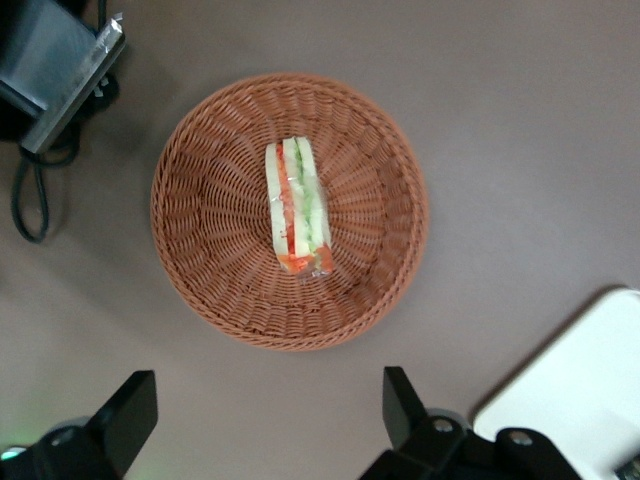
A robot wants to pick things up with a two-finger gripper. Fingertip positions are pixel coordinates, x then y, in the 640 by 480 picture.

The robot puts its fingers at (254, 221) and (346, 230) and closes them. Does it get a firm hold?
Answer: Yes

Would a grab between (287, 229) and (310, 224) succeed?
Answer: No

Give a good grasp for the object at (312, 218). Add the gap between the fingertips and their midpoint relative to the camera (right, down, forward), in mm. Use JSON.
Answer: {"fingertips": [[269, 237], [329, 211]], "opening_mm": 62, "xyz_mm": [-22, -19, 362]}

